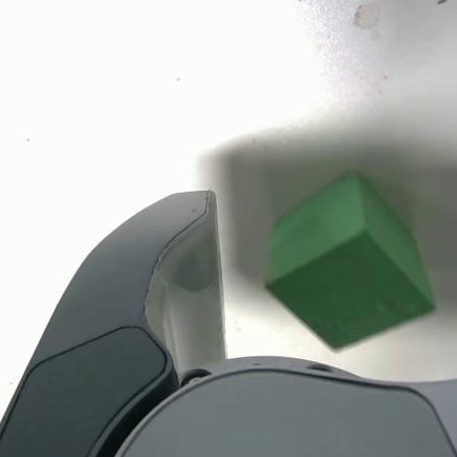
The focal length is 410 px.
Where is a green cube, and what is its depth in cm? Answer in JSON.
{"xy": [346, 270], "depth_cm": 13.1}
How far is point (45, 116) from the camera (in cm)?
16.4
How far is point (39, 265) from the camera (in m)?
0.217
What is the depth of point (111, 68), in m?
0.148
